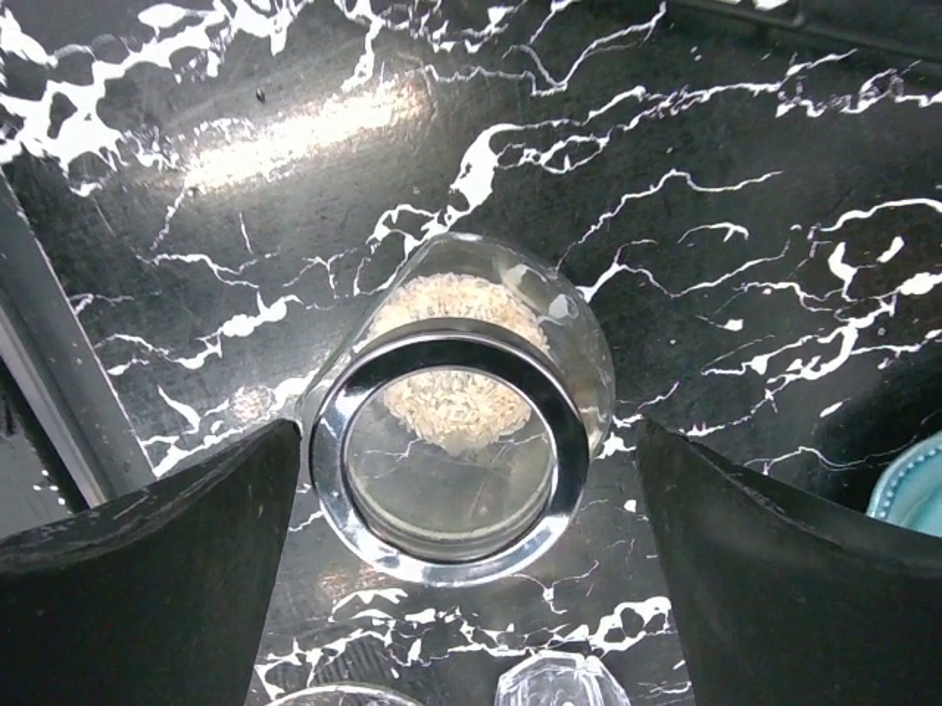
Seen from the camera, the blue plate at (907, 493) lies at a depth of 23.3 cm.
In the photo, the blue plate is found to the right of the gripper.
